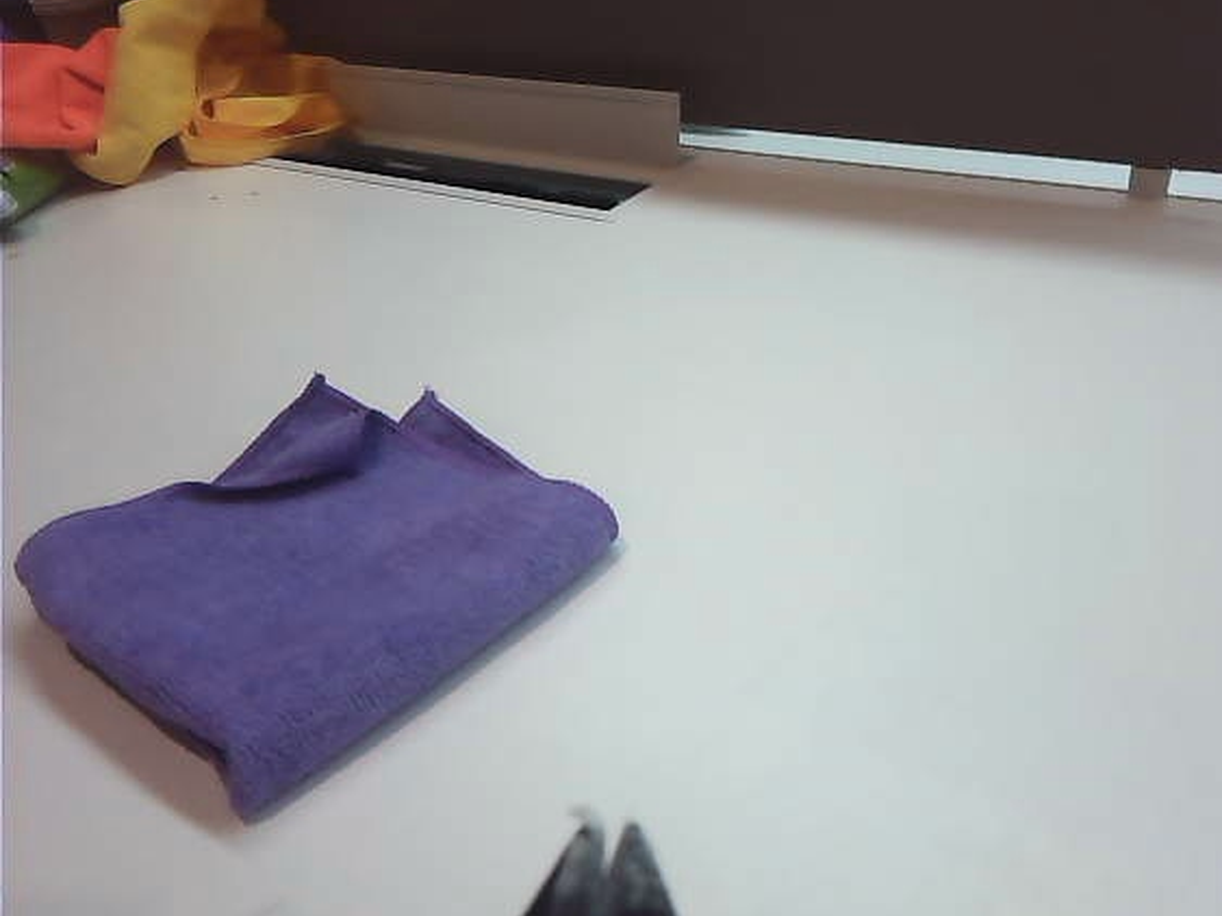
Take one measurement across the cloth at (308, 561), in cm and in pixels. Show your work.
True size ≈ 16.0 cm
Edges: (121, 695), (483, 436)
Size in pixels = √((483 - 121)² + (695 - 436)²) = 445 px
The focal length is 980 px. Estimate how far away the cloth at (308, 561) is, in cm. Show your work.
Depth = focal length · true size / size in pixels = 980 · 16.0 / 445 = 35.2 cm
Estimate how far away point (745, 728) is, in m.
0.29
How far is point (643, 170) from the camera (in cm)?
73.9
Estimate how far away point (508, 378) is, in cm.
48.7
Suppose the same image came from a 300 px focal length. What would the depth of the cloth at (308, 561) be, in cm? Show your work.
Depth = focal length · true size / size in pixels = 300 · 16.0 / 445 = 10.8 cm
